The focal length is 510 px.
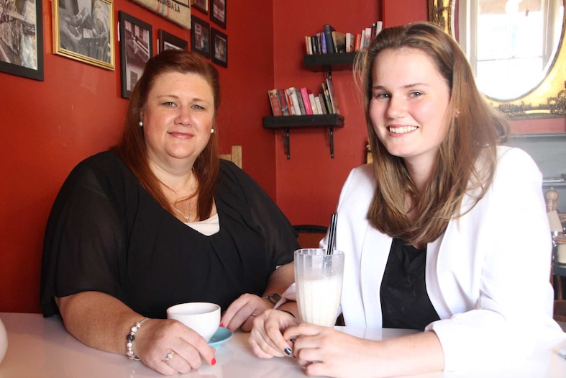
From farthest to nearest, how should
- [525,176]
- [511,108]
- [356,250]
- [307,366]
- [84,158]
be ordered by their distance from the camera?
1. [511,108]
2. [84,158]
3. [356,250]
4. [525,176]
5. [307,366]

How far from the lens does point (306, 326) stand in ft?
3.28

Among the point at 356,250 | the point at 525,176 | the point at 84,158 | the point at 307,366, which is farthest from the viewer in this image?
the point at 84,158

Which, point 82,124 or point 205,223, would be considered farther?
point 82,124

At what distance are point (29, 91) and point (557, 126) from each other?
13.1 ft

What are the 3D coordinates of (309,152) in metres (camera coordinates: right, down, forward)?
(0.25, -0.35, 4.83)

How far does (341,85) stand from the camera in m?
4.74

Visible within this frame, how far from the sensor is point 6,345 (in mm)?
997

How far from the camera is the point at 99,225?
4.73 ft

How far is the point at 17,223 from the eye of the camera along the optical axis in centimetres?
182

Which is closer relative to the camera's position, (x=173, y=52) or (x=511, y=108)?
(x=173, y=52)

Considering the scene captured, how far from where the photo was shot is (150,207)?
1.59 m

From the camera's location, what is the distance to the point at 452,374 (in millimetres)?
945

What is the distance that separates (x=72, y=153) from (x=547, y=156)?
12.2 ft

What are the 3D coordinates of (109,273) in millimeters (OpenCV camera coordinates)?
(-482, 234, 1401)

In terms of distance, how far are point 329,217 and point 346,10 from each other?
6.28 feet

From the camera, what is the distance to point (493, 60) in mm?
4338

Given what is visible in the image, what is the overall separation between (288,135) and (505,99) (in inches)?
75.3

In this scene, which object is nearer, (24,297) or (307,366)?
(307,366)

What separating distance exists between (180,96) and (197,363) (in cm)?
102

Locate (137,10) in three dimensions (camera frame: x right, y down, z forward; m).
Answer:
(-0.75, -0.92, 2.60)

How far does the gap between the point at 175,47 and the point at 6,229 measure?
5.25ft

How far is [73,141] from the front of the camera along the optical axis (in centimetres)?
210
